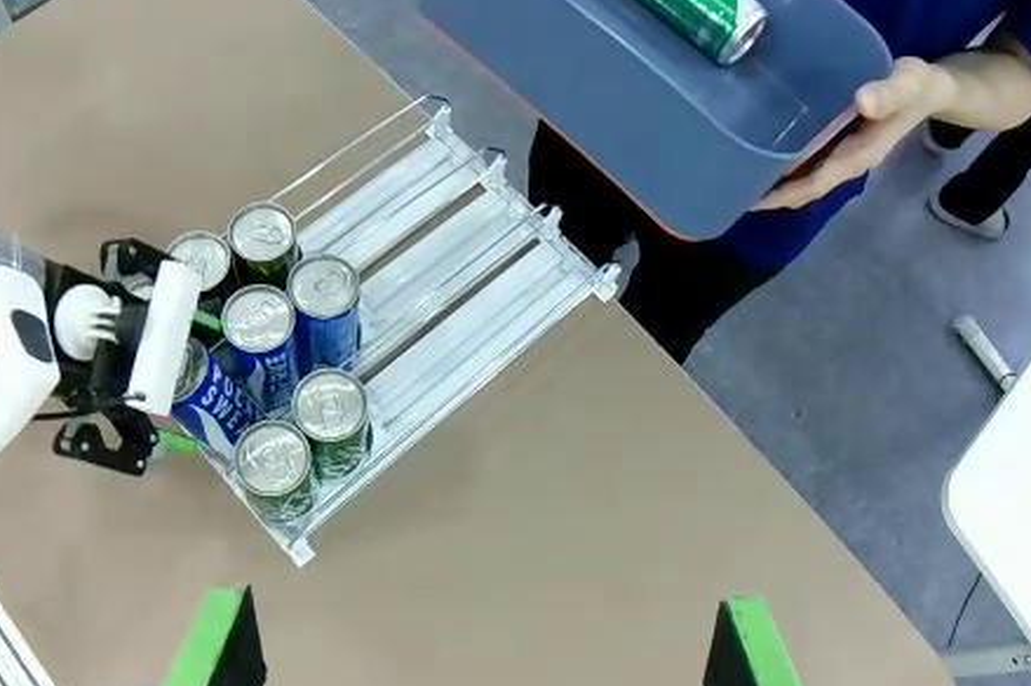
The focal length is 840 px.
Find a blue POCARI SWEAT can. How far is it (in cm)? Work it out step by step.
Location: (261, 355)
Endpoints: (224, 348), (297, 348)
Apparent span = 297 - 224 = 73 px
Actual span: about 5.2 cm
Depth = focal length * actual span / apparent span = 840 * 5.2 / 73 = 59.8 cm
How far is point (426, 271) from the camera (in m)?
0.755
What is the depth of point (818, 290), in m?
1.892
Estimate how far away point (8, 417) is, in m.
0.374
